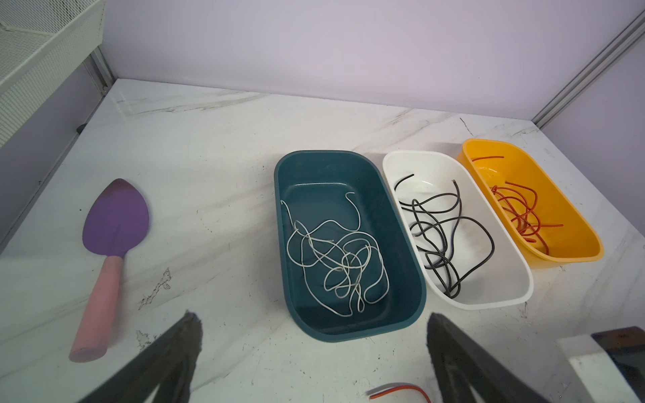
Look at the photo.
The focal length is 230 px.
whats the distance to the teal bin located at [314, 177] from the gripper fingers That's about 12 in.
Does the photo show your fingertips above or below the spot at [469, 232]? In the photo, the fingertips are below the spot at [469, 232].
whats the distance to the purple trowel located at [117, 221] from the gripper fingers That's about 13 in.
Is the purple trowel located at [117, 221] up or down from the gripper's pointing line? Shift down.
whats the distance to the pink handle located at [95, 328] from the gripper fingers That's about 10 in.
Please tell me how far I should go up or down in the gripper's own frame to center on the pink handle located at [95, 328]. Move 4 in down.
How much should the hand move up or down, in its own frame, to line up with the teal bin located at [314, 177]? Move 2 in down.
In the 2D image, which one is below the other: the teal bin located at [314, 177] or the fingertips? The fingertips appear below the teal bin located at [314, 177] in the 2D image.
